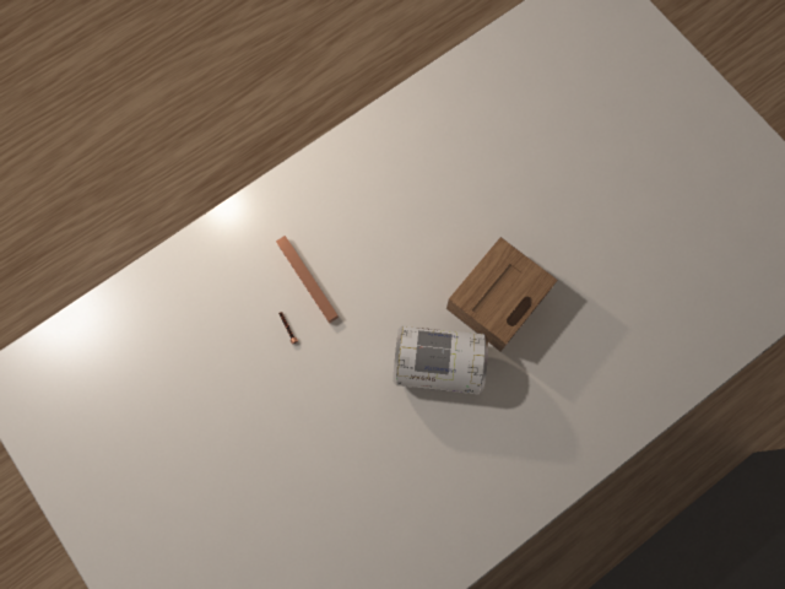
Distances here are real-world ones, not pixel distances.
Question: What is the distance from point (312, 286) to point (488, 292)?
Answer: 9.0 inches.

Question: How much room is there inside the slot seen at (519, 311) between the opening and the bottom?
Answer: 0.7 inches.

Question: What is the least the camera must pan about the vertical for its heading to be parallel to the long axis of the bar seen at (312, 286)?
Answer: 31°.

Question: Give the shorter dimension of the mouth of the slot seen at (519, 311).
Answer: 0.5 inches.

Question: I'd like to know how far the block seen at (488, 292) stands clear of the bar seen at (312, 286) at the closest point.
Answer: 5.5 inches.

